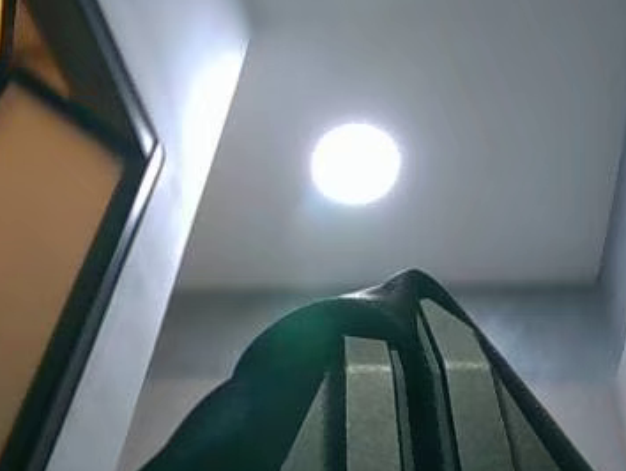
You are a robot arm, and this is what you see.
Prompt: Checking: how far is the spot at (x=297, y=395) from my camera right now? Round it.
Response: 9 centimeters

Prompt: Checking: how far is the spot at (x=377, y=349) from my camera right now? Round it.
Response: 9 centimeters

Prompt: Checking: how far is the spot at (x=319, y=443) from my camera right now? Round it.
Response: 8 centimeters

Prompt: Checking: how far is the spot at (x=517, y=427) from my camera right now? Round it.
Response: 8 centimeters

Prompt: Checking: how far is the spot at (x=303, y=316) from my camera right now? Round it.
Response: 10 centimeters

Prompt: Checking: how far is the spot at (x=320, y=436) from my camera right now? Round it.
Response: 8 centimeters

